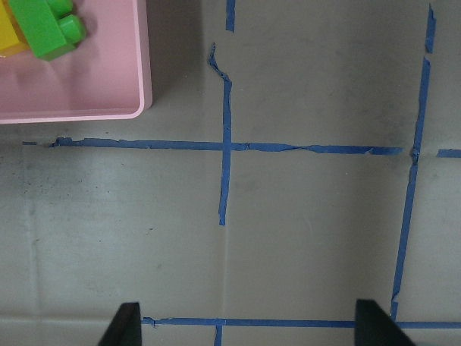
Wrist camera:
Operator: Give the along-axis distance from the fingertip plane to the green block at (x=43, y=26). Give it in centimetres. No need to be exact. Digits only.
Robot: 24
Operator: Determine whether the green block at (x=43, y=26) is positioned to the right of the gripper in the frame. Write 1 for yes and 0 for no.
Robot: 0
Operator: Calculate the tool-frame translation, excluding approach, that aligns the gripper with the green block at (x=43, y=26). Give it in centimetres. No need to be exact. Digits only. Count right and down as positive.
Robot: -20, -20
